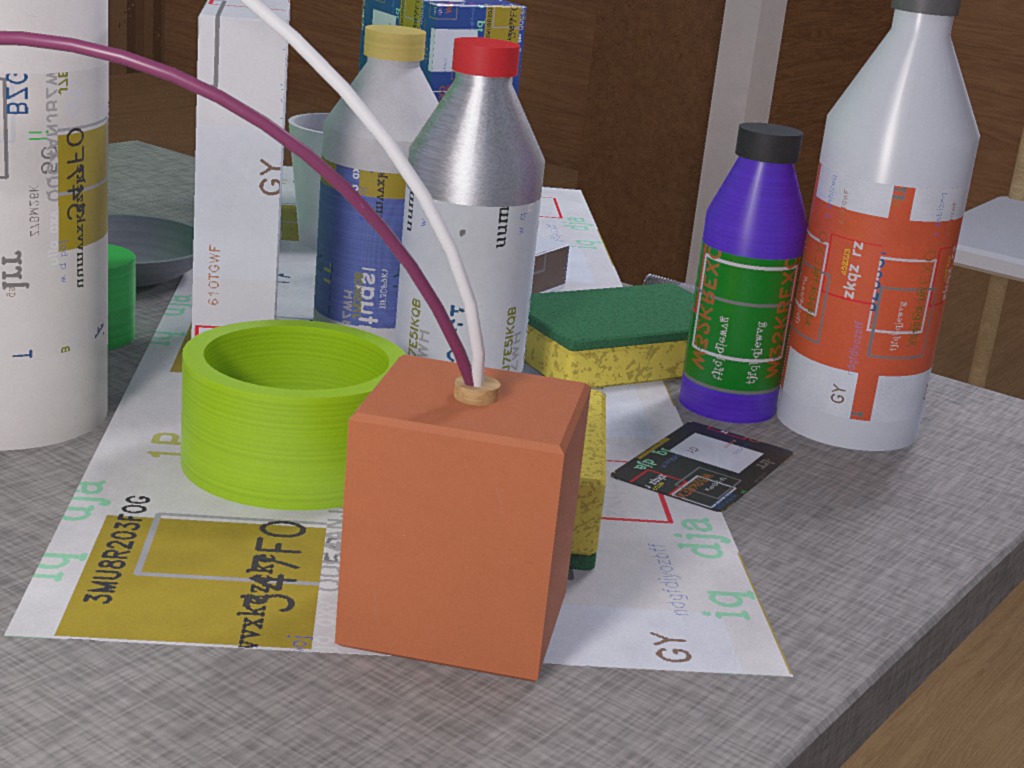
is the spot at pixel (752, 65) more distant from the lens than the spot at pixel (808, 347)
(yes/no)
Yes.
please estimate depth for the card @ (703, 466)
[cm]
~66.8 cm.
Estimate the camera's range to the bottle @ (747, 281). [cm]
~70.0 cm.
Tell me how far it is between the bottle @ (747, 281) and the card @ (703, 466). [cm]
~9.4 cm.
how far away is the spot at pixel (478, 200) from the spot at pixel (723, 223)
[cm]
~11.9 cm.
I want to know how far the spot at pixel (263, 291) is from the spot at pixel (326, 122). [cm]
~12.0 cm.
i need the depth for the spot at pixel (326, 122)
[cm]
~74.4 cm.
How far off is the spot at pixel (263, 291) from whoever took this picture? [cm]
~66.6 cm.
